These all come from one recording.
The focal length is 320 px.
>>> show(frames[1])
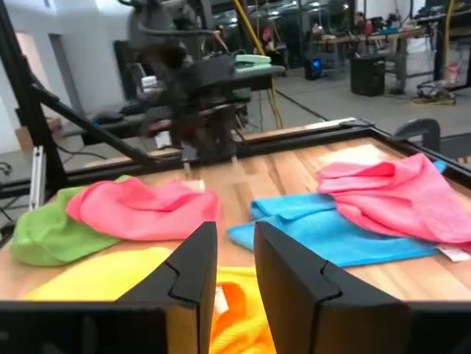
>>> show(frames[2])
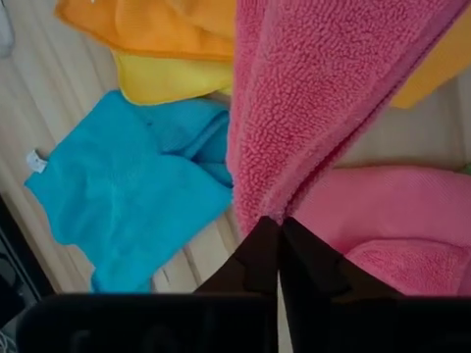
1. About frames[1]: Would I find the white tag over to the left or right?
Right
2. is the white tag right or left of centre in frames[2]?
Left
